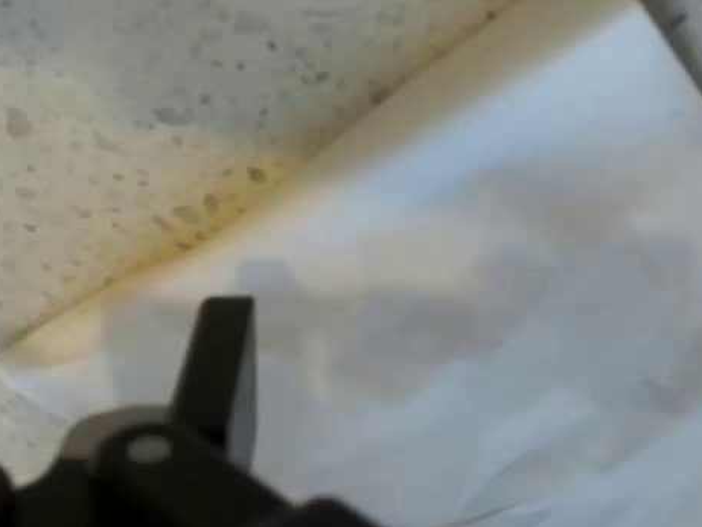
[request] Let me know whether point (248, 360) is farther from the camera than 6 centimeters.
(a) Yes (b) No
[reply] a
